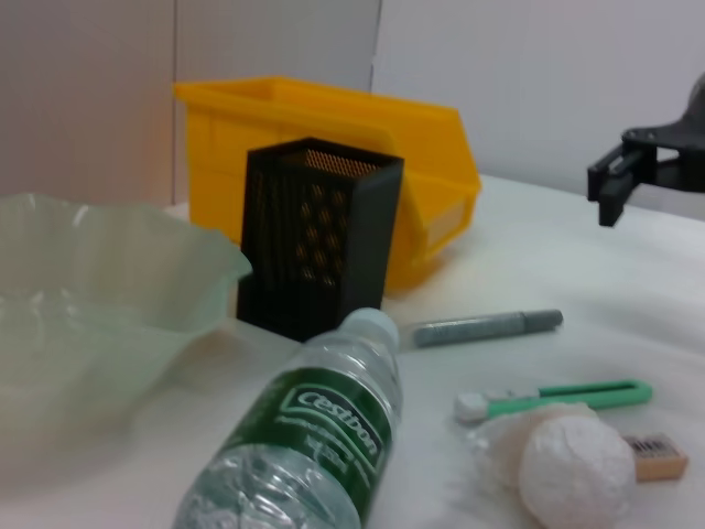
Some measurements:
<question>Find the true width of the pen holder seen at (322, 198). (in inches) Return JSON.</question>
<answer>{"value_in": 3.8}</answer>
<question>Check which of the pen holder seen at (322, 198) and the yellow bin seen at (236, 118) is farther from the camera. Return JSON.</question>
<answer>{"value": "yellow bin"}</answer>
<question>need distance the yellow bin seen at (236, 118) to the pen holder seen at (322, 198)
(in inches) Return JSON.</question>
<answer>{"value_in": 6.7}</answer>
